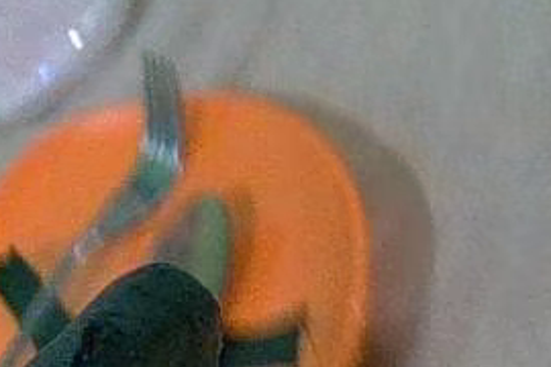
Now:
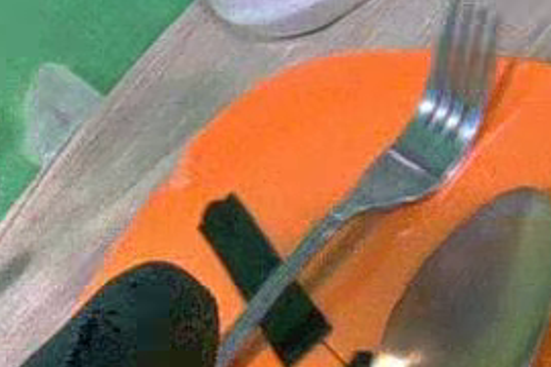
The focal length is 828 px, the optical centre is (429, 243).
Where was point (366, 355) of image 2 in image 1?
hidden
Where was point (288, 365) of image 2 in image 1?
out of view
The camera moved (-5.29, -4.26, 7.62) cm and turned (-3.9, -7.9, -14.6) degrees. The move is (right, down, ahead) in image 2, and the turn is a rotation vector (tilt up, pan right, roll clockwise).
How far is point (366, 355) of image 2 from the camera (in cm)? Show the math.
In image 1: hidden, so can't triangulate
Depth ≈ 22.0 cm
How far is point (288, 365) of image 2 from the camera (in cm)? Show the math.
In image 1: out of view, so can't triangulate
Depth ≈ 23.2 cm
